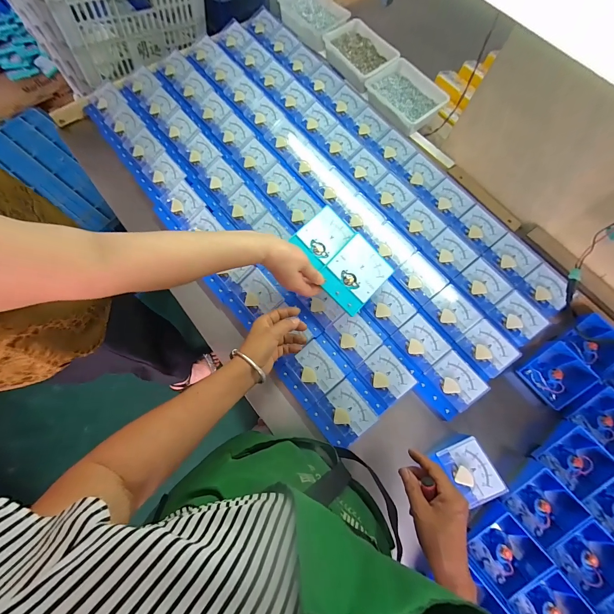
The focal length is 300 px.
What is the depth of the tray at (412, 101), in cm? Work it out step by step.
Edges: (378, 71), (431, 119)
True span ≈ 17.2 cm
Apparent span = √((431 - 378)² + (119 - 71)²) = 72 px
Distance = focal length × true span / apparent span = 300 × 17.2 / 72 = 71.7 cm
